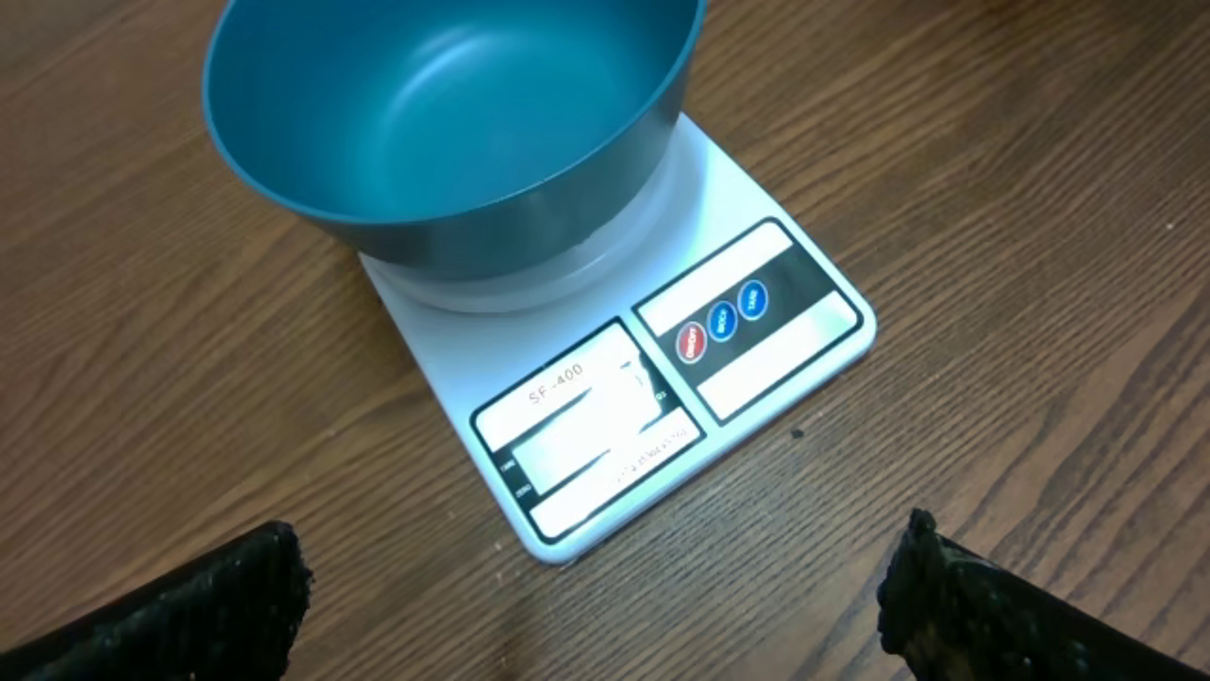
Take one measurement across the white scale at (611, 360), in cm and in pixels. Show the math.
True size ≈ 15.2 cm
Opposite edges: (450, 418), (791, 217)
Size in the image = √((791 − 450)² + (418 − 217)²) = 396 px
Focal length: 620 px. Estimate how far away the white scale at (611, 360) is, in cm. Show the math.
Depth = focal length × true size / size in the image = 620 × 15.2 / 396 = 23.8 cm
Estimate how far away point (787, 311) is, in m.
0.230
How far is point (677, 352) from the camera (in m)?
0.228
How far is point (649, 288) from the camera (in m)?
0.236
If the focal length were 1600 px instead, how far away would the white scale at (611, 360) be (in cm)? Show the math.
Depth = focal length × true size / size in the image = 1600 × 15.2 / 396 = 61.4 cm
